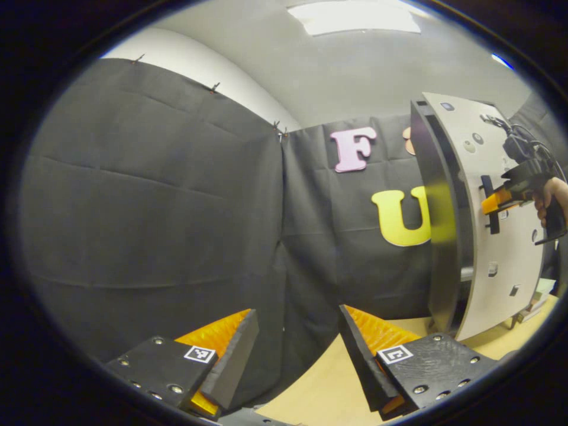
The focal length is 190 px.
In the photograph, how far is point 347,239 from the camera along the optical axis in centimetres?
89.5

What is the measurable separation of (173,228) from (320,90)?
2.385 metres

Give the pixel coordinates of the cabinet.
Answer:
(435, 236)

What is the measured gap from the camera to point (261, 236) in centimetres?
101.1

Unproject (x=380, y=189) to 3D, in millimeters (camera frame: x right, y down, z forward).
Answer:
(502, -144, 887)

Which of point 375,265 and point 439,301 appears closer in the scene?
point 439,301

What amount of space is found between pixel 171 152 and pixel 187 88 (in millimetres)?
499

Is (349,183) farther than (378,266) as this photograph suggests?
Yes

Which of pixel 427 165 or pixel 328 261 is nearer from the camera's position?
pixel 427 165

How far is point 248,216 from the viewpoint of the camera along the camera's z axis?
971 mm

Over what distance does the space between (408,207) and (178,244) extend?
104.1 cm

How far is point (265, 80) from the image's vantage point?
71.72 inches

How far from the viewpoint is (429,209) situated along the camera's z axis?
57.8 cm

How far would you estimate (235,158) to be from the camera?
0.984 metres

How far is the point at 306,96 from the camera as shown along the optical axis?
6.708 feet

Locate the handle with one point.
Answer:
(494,224)

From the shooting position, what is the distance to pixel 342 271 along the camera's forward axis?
87.5 centimetres

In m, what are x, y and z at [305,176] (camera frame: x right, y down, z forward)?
(0.126, -0.253, 1.130)

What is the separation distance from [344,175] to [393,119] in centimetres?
60.8

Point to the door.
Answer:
(503, 260)

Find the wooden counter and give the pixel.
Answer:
(322, 390)
